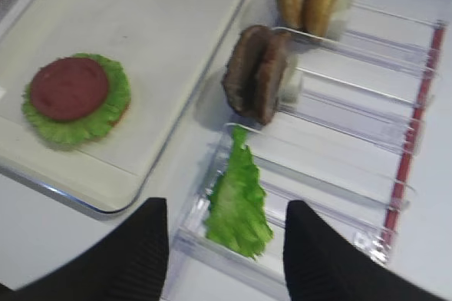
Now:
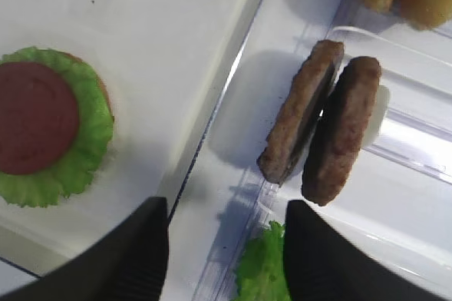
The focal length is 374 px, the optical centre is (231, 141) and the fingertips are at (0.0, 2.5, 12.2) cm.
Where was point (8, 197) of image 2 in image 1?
[49, 137]
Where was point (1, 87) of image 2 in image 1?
[61, 70]
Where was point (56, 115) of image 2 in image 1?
[94, 87]
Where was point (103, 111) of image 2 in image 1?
[125, 87]
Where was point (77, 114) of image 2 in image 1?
[107, 87]
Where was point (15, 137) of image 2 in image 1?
[64, 97]
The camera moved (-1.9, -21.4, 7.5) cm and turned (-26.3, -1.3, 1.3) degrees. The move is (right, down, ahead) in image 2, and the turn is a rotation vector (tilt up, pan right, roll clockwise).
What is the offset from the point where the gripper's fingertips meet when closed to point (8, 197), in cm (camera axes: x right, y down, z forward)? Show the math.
In image 1: (49, 137)
Lens distortion: small
With the camera's turn undone = (49, 137) rotated by (26.3, 1.3, -1.3) degrees = (37, -43)
Disparity in y = -43 − 197 = -240 px
Pixels from centre = -43 − 141 = -184 px
Depth = (focal length × move down − pixels from centre × move ahead) ÷ disparity = (374 × (-21.4) − (-184) × 7.5) ÷ (-240) = (-8003.6 − (-1380)) ÷ (-240) = -6623.6 ÷ (-240) = 27.6 cm
Right of the camera ≈ -16.3 cm
Down from the camera ≈ 4.1 cm
Offset = (right, down, depth) − fingertips = (-16.3, 4.1, 27.6) − (0.0, 2.5, 12.2) = (-16.3, 1.6, 15.4) cm
Would the fingertips close on that exact spot? no
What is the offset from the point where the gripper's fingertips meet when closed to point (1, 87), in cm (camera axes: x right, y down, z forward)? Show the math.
In image 1: (61, 70)
Lens distortion: small
With the camera's turn undone = (61, 70) rotated by (26.3, 1.3, -1.3) degrees = (30, -134)
Disparity in y = -134 − 87 = -221 px
Pixels from centre = -134 − 141 = -275 px
Depth = (focal length × move down − pixels from centre × move ahead) ÷ disparity = (374 × (-21.4) − (-275) × 7.5) ÷ (-221) = (-8003.6 − (-2062.5)) ÷ (-221) = -5941.1 ÷ (-221) = 26.9 cm
Right of the camera ≈ -16.3 cm
Down from the camera ≈ -3.8 cm
Offset = (right, down, depth) − fingertips = (-16.3, -3.8, 26.9) − (0.0, 2.5, 12.2) = (-16.3, -6.3, 14.7) cm
Would the fingertips close on that exact spot? no
